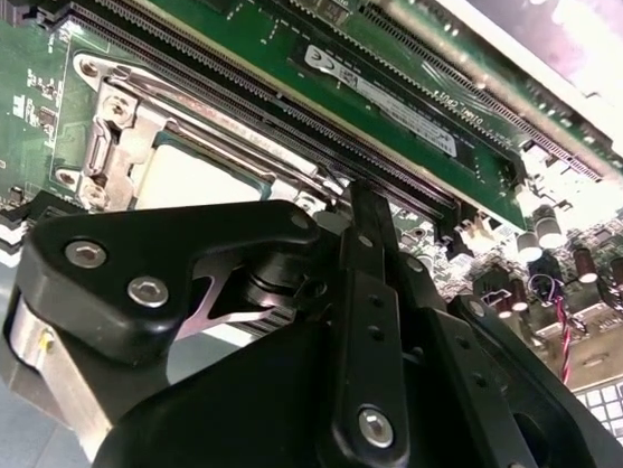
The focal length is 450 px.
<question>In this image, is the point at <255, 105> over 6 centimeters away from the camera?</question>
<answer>Yes</answer>
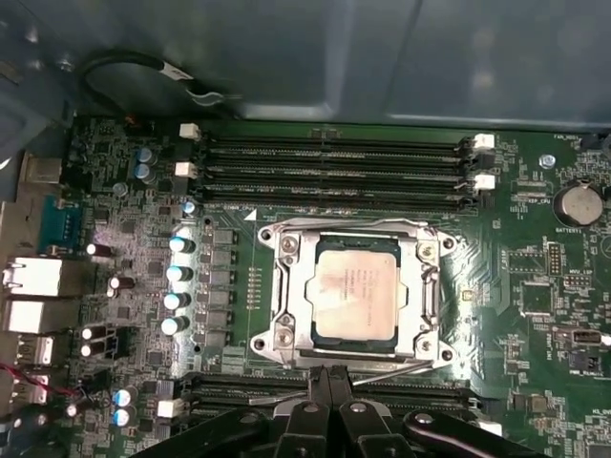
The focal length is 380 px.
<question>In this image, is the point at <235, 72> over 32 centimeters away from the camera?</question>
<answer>No</answer>
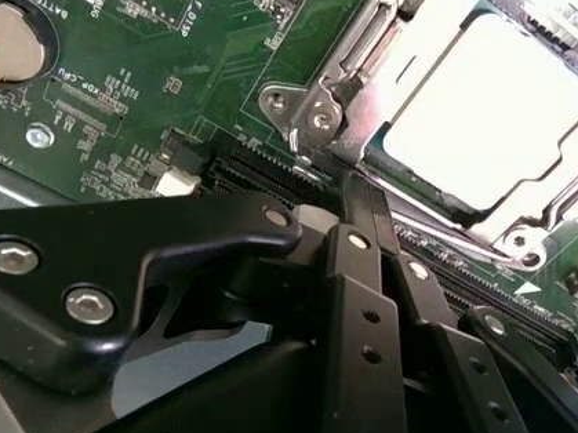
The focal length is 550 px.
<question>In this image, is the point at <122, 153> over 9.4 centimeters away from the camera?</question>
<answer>Yes</answer>
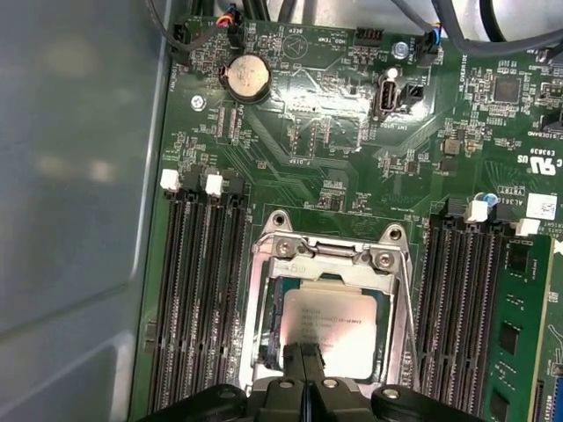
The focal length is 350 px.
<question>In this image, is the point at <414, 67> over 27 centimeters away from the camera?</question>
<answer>No</answer>
